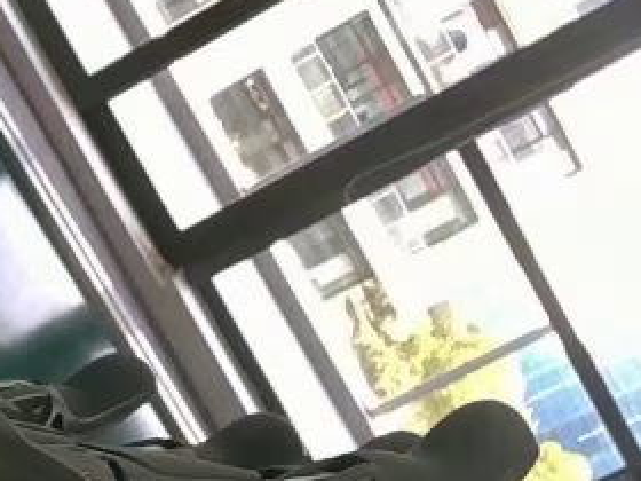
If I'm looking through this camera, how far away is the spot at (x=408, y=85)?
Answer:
around 3.32 metres
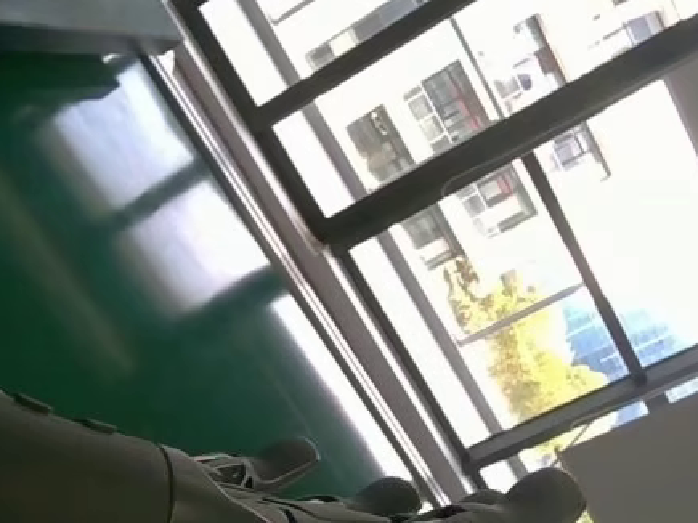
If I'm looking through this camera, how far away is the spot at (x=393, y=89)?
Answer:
around 3.38 metres
